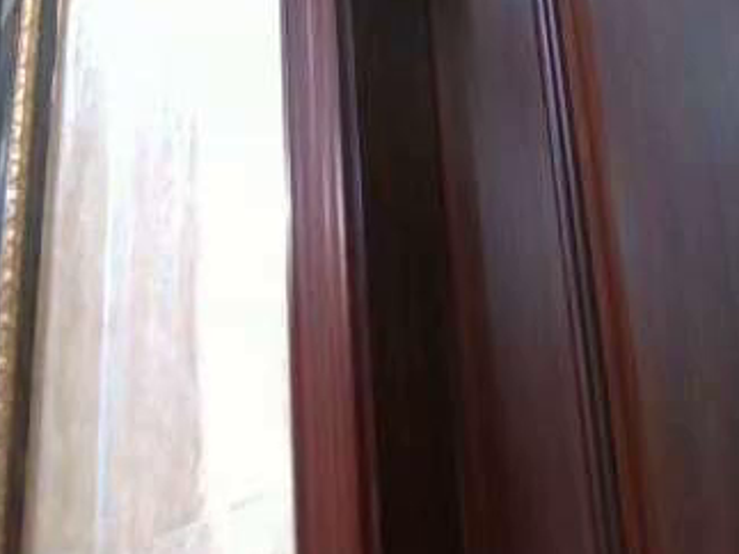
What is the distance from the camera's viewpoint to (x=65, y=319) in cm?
90.1

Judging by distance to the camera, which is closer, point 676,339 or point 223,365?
point 676,339

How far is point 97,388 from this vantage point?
2.930 ft

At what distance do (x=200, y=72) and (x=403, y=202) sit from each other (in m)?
0.337

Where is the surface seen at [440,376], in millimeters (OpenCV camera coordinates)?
(60, 61, 606)

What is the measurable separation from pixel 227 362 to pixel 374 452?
0.722 feet

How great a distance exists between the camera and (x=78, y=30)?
0.980 meters

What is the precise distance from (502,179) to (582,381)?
0.155m

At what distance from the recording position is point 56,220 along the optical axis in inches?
35.43

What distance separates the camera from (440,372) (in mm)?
608

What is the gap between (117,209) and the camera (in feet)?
3.100

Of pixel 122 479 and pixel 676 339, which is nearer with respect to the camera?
pixel 676 339

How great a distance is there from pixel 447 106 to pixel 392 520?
294 mm

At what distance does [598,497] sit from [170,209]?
54.1 cm

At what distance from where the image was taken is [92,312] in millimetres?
925

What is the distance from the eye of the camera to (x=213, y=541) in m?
0.670

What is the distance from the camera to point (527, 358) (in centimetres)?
56.5

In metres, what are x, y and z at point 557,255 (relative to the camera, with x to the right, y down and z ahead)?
(0.145, -0.012, 0.566)

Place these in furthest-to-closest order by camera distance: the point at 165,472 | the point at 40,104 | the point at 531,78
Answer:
the point at 40,104 > the point at 165,472 > the point at 531,78

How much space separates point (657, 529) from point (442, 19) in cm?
40.5

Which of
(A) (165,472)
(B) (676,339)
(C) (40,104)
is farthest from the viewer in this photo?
(C) (40,104)

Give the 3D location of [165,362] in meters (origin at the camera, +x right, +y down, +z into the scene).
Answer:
(-0.213, 0.068, 0.795)

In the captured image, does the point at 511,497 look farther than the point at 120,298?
No
